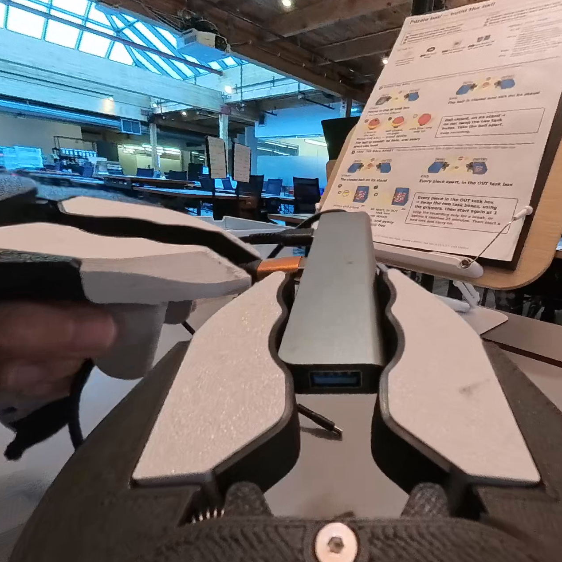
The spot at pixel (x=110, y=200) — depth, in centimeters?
approximately 19.1 centimeters
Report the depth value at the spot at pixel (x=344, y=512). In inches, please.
approximately 7.4 inches
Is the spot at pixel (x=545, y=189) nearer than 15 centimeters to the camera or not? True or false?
false
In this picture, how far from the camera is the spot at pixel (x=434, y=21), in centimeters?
approximately 57.9 centimeters
